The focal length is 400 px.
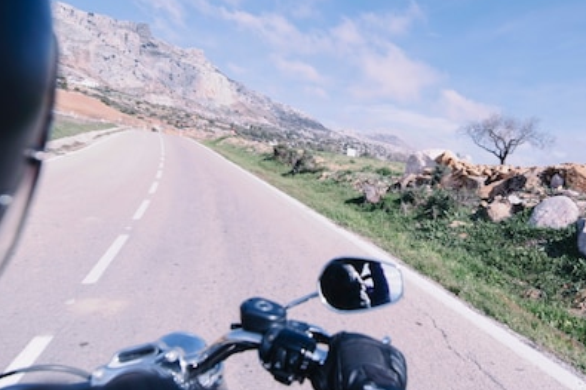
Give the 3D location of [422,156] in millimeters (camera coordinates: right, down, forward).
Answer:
(6415, -1896, 18915)

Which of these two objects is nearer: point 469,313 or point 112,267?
point 469,313

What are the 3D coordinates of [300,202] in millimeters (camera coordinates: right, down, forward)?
(301, 192, 11061)

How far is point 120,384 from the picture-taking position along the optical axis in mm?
849

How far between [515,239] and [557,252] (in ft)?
3.12

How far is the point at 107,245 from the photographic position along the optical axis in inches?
236

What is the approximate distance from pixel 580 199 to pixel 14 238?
33.1 feet

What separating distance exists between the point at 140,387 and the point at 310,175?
1837cm

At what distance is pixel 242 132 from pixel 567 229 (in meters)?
72.0

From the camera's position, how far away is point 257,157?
2983cm

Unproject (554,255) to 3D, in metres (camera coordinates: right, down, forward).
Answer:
(4.34, 1.01, 6.06)

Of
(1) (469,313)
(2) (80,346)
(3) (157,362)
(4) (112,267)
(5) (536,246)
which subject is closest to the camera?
(3) (157,362)

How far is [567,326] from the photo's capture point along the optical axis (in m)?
4.10

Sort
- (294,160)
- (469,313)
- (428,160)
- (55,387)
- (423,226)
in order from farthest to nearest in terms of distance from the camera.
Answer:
(294,160)
(428,160)
(423,226)
(469,313)
(55,387)

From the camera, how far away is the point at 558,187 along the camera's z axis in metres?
9.32

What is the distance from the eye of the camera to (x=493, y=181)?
11876 mm

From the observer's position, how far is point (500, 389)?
2726 mm

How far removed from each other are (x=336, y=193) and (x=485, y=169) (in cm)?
550

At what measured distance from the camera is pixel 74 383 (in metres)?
1.19

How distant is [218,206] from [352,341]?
27.8 feet

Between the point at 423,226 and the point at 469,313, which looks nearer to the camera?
the point at 469,313

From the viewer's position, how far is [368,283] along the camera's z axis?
1.51 m

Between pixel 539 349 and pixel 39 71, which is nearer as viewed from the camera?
pixel 39 71
